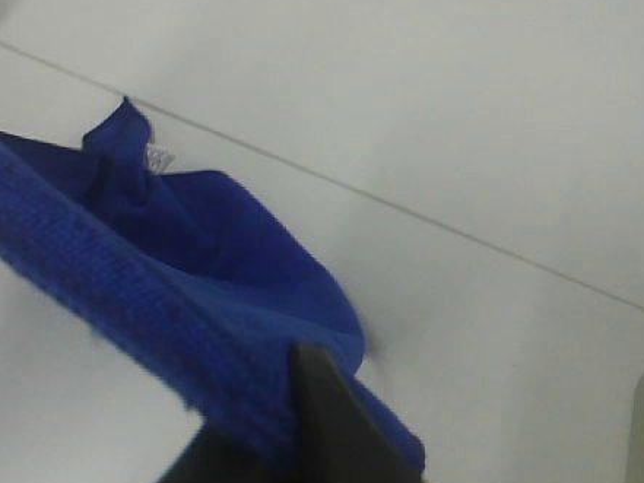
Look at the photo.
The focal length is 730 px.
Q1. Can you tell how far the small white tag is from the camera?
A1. 618 millimetres

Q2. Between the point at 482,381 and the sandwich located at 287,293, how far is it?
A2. can't see any sandwich

